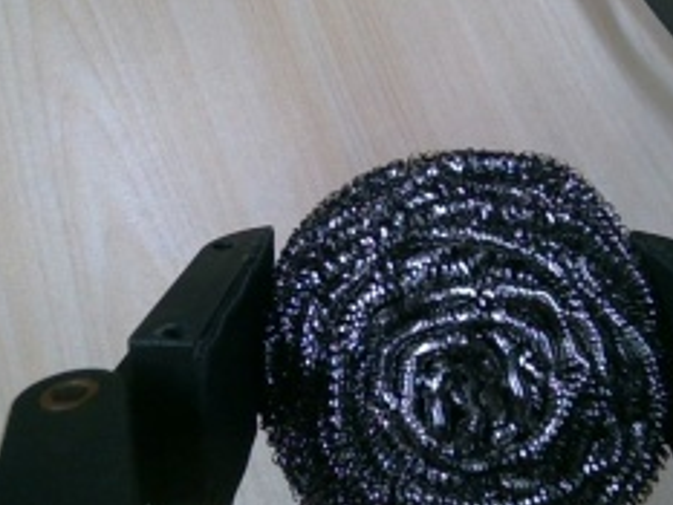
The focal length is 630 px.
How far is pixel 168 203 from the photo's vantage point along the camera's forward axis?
0.599ft

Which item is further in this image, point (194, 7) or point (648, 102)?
point (194, 7)

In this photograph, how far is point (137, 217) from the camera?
0.601ft

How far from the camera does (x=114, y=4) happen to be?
0.19m

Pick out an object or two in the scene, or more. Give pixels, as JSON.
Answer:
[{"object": "steel wool scourer", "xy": [466, 347]}]

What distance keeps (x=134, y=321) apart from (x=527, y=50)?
5.31 inches

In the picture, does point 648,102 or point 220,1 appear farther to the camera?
point 220,1

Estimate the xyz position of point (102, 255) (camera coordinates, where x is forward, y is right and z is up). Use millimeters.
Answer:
(183, -66, -1)

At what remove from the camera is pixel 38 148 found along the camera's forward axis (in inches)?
7.47

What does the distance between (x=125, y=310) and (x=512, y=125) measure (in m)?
0.12

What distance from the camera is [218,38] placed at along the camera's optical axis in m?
0.19

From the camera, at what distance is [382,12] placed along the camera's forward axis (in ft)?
0.60

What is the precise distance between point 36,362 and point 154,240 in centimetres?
4.7

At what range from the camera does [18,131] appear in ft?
0.63

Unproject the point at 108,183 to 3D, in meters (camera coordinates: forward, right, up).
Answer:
(0.186, -0.065, 0.020)

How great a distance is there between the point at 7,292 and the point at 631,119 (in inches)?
7.19

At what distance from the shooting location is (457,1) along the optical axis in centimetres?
17.9
